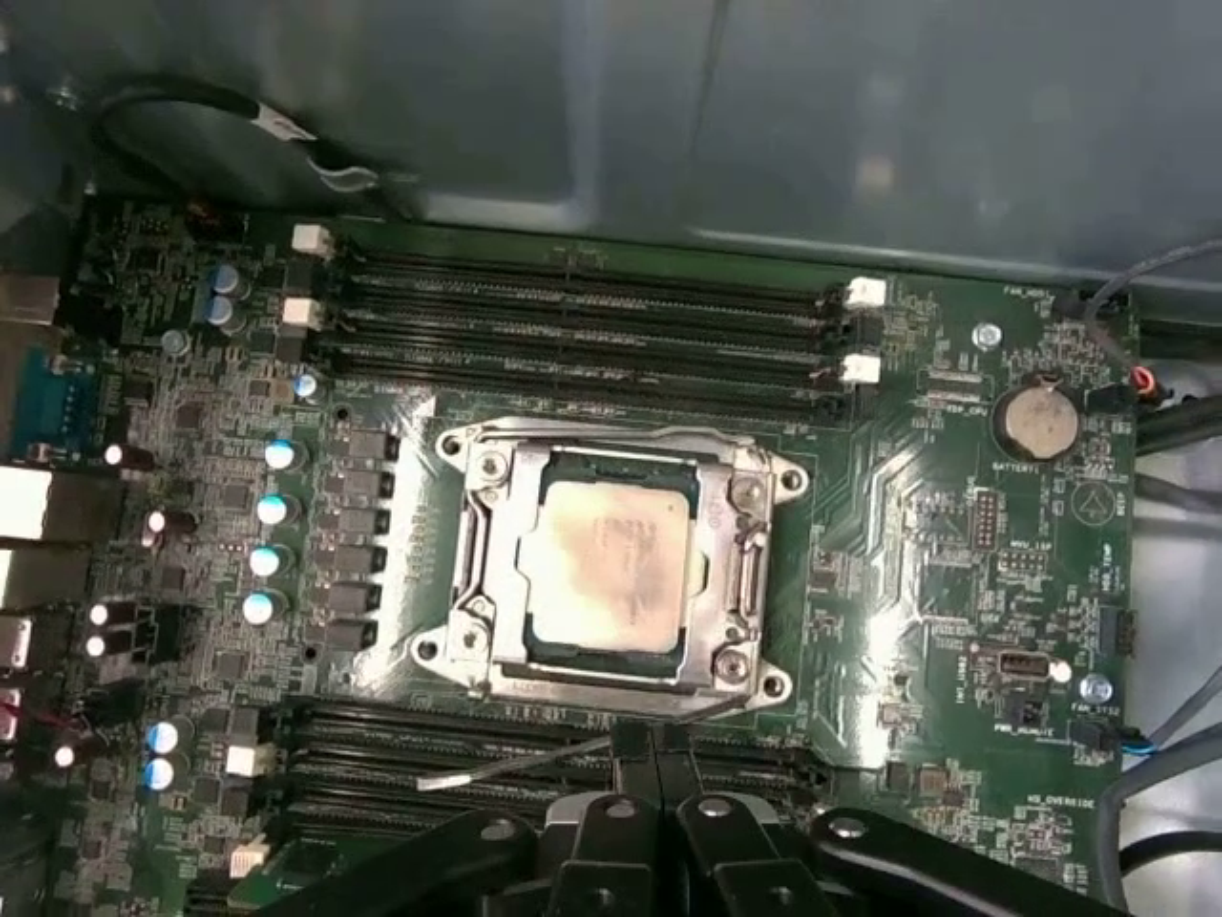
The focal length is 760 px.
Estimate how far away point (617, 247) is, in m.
0.21
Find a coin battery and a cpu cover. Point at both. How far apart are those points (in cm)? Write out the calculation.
Coin battery: at (1039, 417), depth ≈ 20.5 cm
Cpu cover: at (736, 574), depth ≈ 20.1 cm
Gap across the image ≈ 9.3 cm
Depth gap = 20.5 - 20.1 = 0.4 cm
Total distance = sqrt(gap across the image^2 + depth gap^2) = sqrt(9.3^2 + 0.4^2) = 9.3 cm
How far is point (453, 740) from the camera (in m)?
0.20
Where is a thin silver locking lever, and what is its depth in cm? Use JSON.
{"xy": [447, 780], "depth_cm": 19.6}
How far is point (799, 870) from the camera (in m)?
0.09
